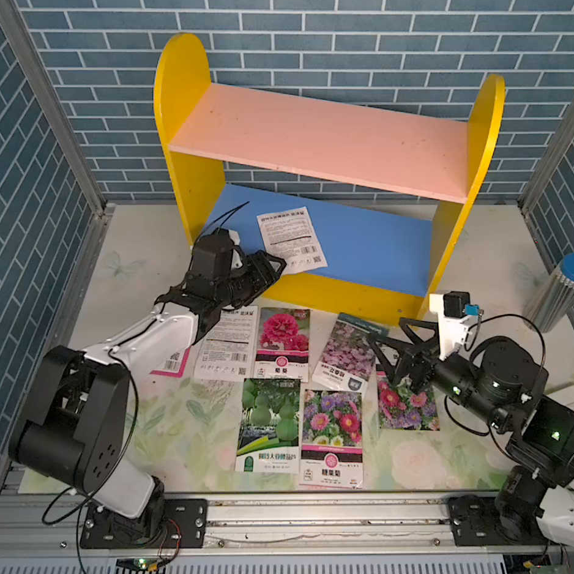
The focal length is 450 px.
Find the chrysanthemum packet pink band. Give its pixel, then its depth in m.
(332, 425), 0.854 m
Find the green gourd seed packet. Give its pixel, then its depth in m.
(268, 439), 0.834 m
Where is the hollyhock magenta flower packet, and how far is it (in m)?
(283, 338), 0.975 m
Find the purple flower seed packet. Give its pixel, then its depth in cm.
(347, 359), 93.6 cm
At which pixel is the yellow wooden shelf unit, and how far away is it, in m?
(393, 193), 0.713 m
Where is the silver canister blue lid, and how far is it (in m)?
(562, 291), 0.881 m
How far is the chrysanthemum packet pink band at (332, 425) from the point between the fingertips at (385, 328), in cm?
27.0
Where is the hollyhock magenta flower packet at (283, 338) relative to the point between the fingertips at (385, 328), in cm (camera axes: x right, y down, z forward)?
-16.7, 7.3, 27.3
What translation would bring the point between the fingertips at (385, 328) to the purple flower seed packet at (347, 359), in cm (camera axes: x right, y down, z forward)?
-3.3, 10.8, 23.4
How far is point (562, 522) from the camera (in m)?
0.615
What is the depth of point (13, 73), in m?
0.909
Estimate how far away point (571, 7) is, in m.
0.880
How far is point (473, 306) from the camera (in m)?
0.596
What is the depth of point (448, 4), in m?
0.869
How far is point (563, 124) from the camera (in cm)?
107.0
